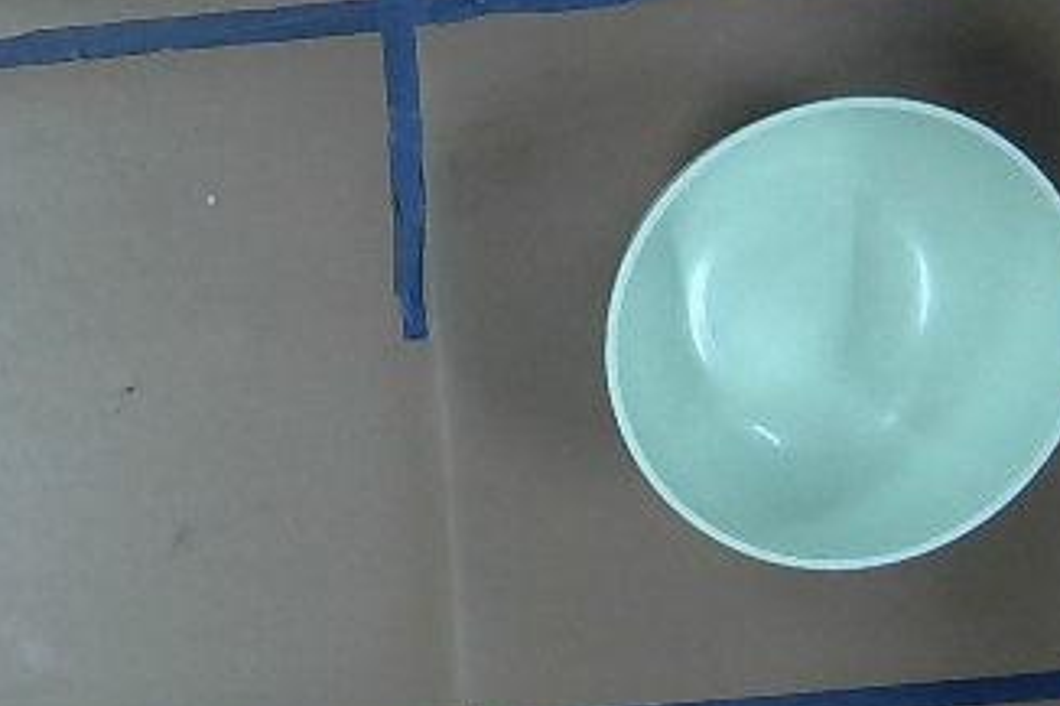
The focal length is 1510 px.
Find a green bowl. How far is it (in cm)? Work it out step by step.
Pixel: (853, 300)
Opposite edges: (850, 99), (850, 567)
Size in the image = 567 - 99 = 468 px
True size ≈ 13.2 cm
Depth = focal length * true size / size in the image = 1510 * 13.2 / 468 = 42.6 cm
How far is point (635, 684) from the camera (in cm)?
49.6
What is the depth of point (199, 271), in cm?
46.6
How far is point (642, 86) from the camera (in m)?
0.45
